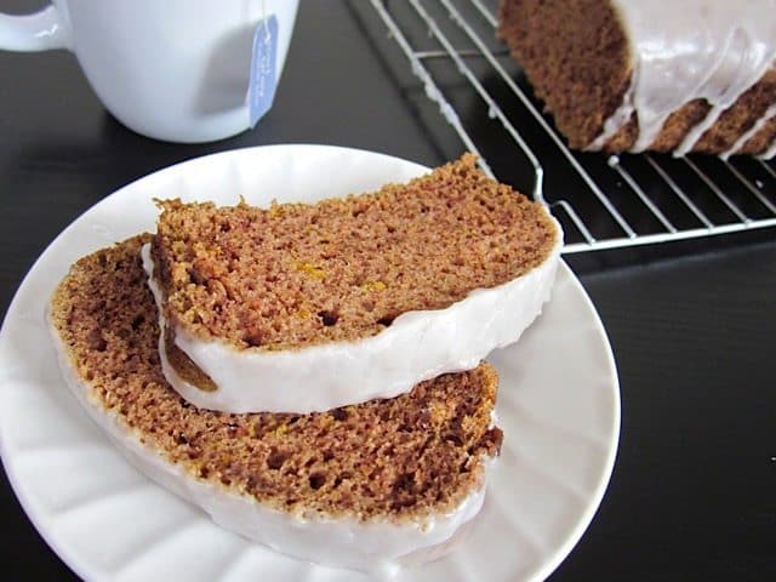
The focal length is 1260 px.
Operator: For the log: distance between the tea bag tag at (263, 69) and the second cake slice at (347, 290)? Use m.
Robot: 0.103 m
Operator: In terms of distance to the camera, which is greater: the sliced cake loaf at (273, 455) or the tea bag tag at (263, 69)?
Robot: the tea bag tag
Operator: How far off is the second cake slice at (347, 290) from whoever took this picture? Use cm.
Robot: 32.2 cm
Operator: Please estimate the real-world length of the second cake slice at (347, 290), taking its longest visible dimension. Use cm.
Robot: 10.3 cm
